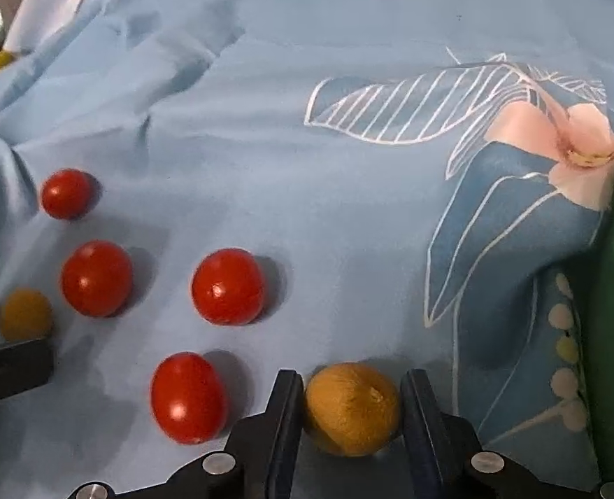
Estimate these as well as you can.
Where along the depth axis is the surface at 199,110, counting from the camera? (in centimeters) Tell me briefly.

I'd estimate 19.4 centimeters.

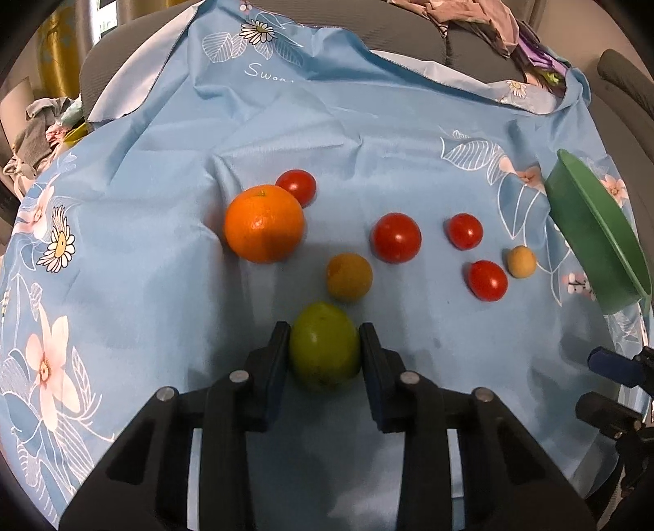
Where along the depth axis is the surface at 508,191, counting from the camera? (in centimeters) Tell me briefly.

I'd estimate 18.9 centimeters.

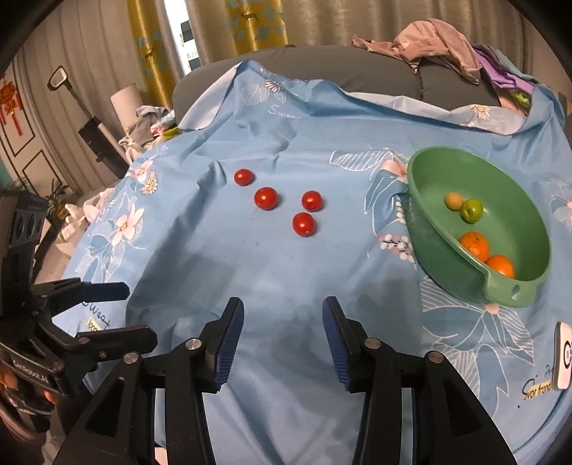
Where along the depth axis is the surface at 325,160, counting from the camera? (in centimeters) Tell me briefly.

I'd estimate 30.9 centimeters.

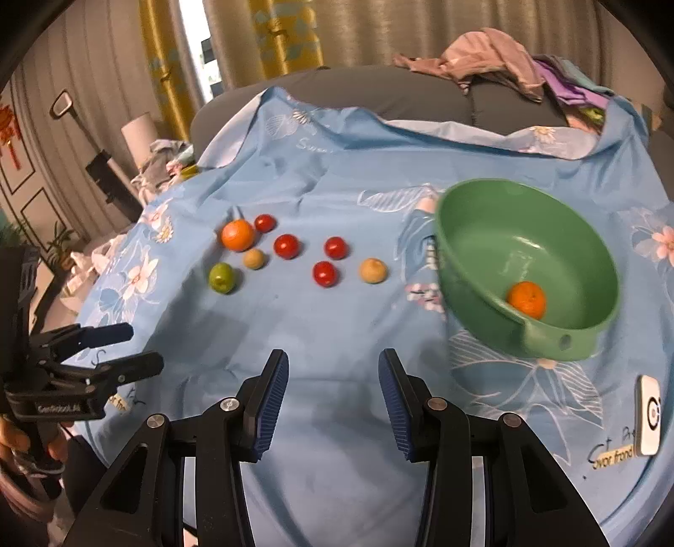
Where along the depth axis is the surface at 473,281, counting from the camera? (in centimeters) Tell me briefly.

I'd estimate 15.8 centimeters.

